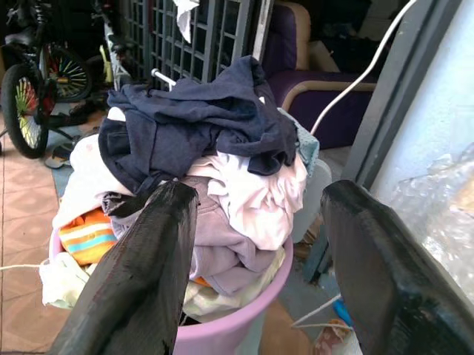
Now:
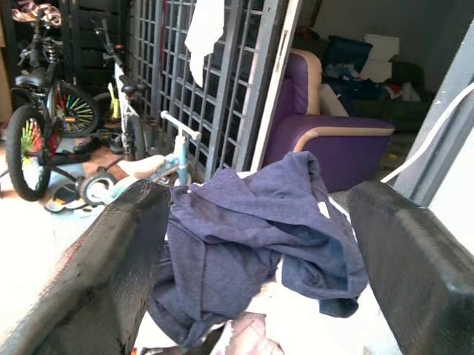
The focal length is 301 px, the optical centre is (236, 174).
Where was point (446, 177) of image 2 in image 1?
[412, 108]
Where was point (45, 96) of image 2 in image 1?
[36, 57]
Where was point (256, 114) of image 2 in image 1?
hidden
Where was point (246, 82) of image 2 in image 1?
[233, 35]
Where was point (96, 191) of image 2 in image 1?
hidden
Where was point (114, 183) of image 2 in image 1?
hidden
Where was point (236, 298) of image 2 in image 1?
[180, 160]
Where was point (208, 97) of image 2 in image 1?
[196, 53]
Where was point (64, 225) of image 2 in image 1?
[64, 180]
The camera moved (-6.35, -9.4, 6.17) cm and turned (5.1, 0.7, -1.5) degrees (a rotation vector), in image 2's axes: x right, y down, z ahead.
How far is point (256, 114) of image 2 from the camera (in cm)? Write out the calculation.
Match in image 1: hidden, so can't triangulate
Estimated depth ≈ 127.3 cm
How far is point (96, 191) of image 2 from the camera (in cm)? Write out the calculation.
Match in image 1: hidden, so can't triangulate
Estimated depth ≈ 140.9 cm
